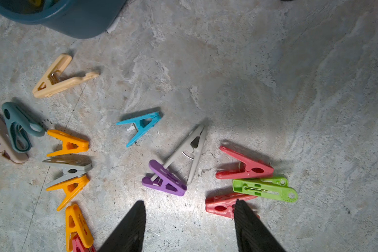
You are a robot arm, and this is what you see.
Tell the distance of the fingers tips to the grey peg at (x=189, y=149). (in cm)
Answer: 7.5
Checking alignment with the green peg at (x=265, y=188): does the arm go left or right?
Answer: right
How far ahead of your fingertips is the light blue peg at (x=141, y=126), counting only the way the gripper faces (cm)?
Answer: 9.0
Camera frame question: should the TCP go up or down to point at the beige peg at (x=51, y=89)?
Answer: up
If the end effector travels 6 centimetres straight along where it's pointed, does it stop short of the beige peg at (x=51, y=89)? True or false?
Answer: True
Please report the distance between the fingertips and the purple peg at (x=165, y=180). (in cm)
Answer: 7.9
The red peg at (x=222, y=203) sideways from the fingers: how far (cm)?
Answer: 3.7 right
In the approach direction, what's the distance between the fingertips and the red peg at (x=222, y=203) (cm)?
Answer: 5.0
